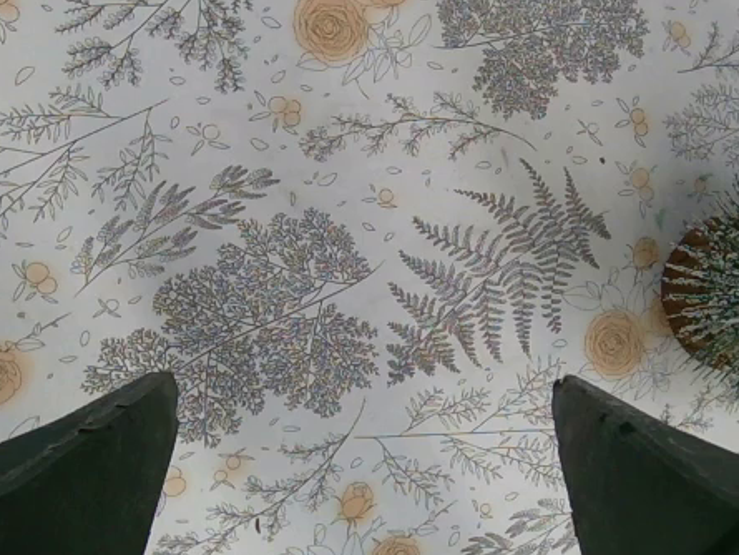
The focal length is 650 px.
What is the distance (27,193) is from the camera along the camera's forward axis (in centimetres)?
30.2

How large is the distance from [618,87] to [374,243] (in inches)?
6.92

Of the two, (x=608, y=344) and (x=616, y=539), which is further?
(x=608, y=344)

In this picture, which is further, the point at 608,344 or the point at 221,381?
the point at 608,344

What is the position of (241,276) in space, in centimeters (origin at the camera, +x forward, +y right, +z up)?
(32.5, -6.4, 0.0)

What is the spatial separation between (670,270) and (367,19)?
223 millimetres

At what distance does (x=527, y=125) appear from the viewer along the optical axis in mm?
367

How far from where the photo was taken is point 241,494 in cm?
32.0

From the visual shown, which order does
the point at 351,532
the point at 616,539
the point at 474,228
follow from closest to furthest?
the point at 616,539, the point at 351,532, the point at 474,228

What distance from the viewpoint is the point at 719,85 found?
400 millimetres

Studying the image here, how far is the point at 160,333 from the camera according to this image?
0.314 meters

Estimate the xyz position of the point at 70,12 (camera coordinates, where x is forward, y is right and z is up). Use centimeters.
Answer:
(31.1, -14.2, 12.6)

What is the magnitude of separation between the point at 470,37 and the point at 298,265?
0.158m

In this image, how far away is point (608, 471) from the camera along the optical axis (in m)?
0.113

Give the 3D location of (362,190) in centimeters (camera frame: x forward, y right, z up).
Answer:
(34.2, -0.3, 4.5)

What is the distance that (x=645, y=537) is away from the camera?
3.85 inches

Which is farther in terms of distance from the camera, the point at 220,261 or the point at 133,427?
the point at 220,261

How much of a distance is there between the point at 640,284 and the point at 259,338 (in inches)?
8.78

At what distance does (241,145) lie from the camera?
328 millimetres

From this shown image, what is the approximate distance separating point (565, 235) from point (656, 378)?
103mm

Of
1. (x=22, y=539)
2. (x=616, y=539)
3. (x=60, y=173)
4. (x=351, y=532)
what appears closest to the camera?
(x=22, y=539)

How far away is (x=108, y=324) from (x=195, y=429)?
66 millimetres

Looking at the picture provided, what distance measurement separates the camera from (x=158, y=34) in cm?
32.0
